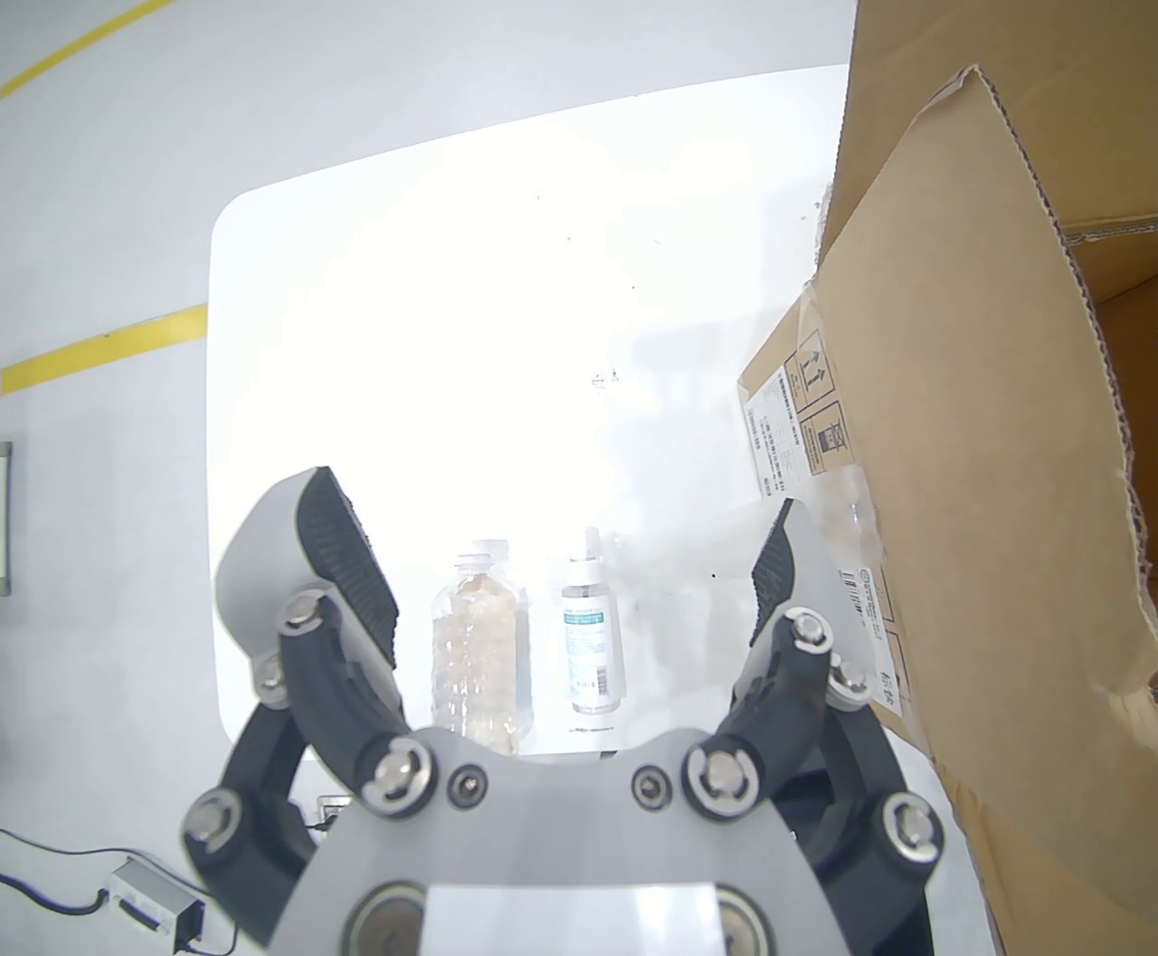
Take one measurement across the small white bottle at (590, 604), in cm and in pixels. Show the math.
Physical span ≈ 13.4 cm
Endpoints: (585, 535), (598, 713)
Apparent span = √((598 − 585)² + (713 − 535)²) = 178 px
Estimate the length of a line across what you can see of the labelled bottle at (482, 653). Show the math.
Physical span ≈ 6.9 cm
Endpoints: (433, 653), (515, 653)
Apparent span = 515 − 433 = 82 px
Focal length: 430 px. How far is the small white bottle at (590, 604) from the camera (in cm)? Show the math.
Depth = focal length × physical span / apparent span = 430 × 13.4 / 178 = 32.4 cm
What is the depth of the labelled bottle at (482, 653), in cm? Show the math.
Depth = focal length × physical span / apparent span = 430 × 6.9 / 82 = 36.2 cm
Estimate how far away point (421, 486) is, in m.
0.396
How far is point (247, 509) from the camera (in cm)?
41.5
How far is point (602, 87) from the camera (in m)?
1.096
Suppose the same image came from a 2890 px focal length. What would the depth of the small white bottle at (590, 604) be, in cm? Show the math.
Depth = focal length × physical span / apparent span = 2890 × 13.4 / 178 = 217.6 cm
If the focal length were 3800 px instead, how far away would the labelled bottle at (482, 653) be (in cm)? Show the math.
Depth = focal length × physical span / apparent span = 3800 × 6.9 / 82 = 319.8 cm
